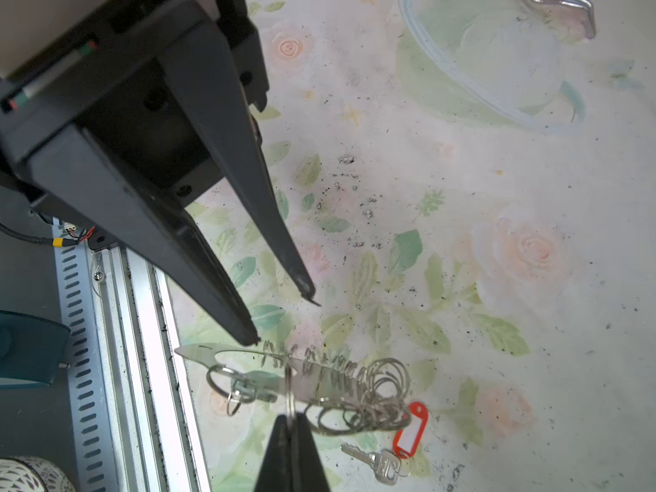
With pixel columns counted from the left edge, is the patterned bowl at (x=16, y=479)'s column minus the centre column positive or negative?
negative
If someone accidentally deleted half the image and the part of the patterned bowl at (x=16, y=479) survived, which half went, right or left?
right
